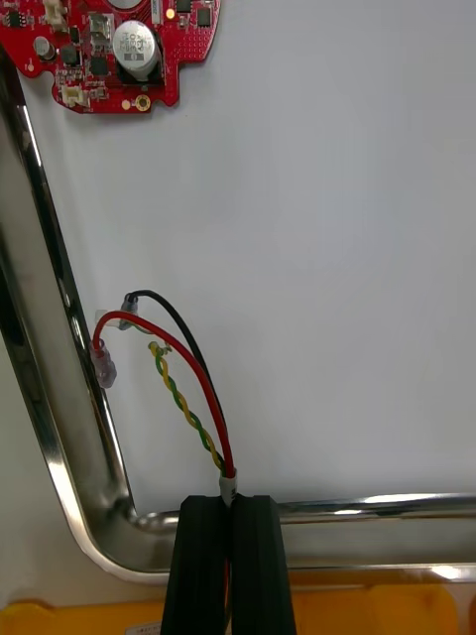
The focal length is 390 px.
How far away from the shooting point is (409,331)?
17.6 centimetres

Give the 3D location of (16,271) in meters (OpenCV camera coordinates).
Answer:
(-0.091, -0.019, 0.165)

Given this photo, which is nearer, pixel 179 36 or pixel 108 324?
pixel 179 36

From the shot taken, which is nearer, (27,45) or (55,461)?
(27,45)

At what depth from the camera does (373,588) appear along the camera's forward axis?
22.2cm

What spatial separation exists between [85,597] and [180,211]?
0.26 m

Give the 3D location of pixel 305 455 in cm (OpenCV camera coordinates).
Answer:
(3.9, 7.1, 20.1)

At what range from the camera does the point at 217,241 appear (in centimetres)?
17.4

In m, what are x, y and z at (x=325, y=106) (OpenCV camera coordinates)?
(0.038, -0.083, 0.153)

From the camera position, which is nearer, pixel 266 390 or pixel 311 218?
pixel 311 218

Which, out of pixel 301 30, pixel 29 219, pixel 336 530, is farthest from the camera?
pixel 336 530

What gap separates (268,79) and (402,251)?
0.292 ft

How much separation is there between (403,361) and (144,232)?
133mm

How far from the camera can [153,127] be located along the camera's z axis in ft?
0.54

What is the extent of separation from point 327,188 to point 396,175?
0.03 m

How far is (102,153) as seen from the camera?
169 millimetres

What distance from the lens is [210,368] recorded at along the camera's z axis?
0.19 m

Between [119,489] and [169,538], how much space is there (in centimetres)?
3.8

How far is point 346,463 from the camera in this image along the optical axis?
19.9 centimetres

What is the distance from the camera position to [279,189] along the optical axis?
0.17 meters

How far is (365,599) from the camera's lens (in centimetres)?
22.0

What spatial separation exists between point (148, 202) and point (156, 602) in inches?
9.77

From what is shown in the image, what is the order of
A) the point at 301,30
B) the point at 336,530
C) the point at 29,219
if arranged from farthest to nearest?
the point at 336,530, the point at 29,219, the point at 301,30
